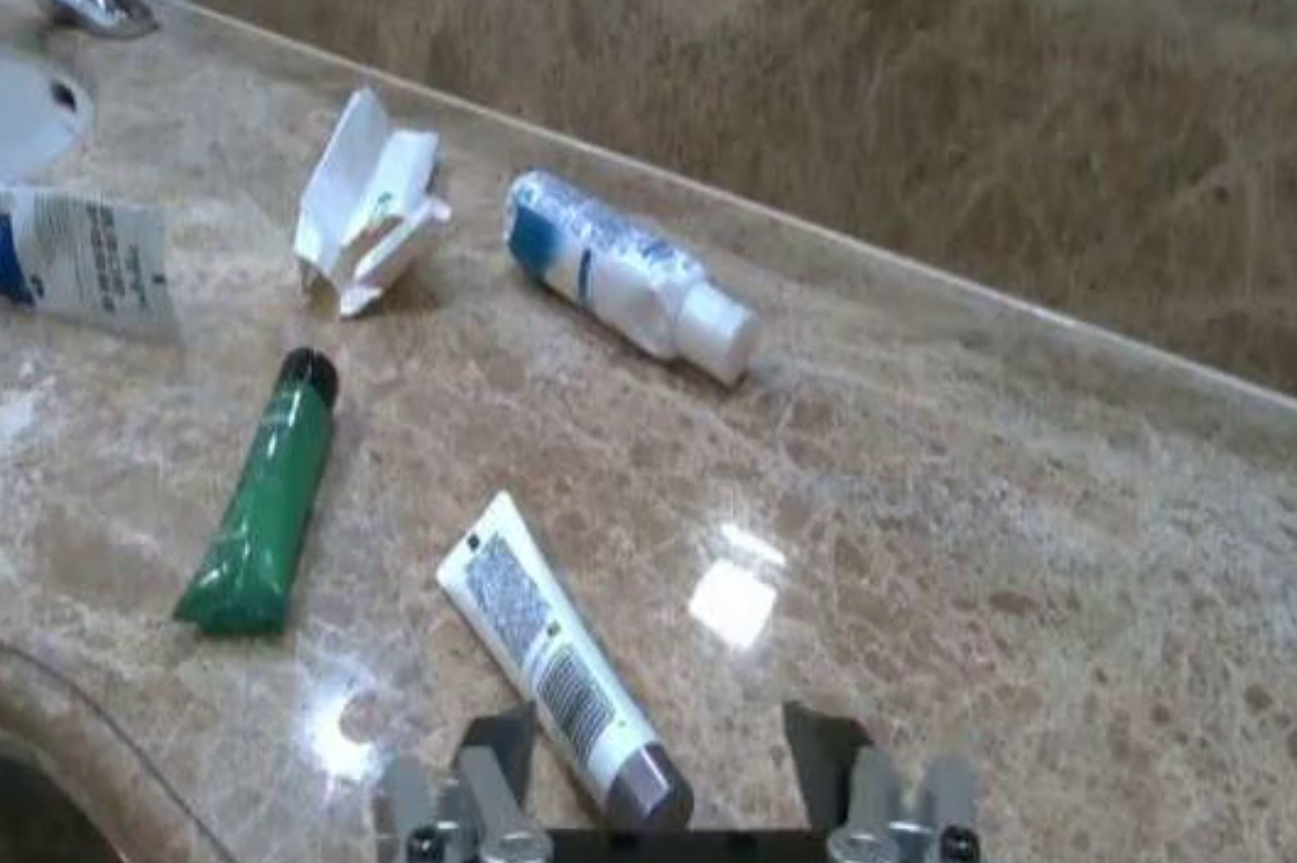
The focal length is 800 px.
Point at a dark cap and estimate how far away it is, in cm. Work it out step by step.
Location: (650, 795)
Opposite edges: (611, 786), (687, 786)
Size in pixels = 687 - 611 = 76 px
Physical size ~ 2.1 cm
Distance from the camera = focal length * physical size / size in pixels = 800 * 2.1 / 76 = 22.1 cm
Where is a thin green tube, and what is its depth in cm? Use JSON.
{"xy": [241, 587], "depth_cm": 27.3}
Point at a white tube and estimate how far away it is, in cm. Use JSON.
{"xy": [498, 577], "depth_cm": 26.8}
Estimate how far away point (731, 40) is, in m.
0.44
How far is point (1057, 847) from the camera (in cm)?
22.4
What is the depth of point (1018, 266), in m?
0.40
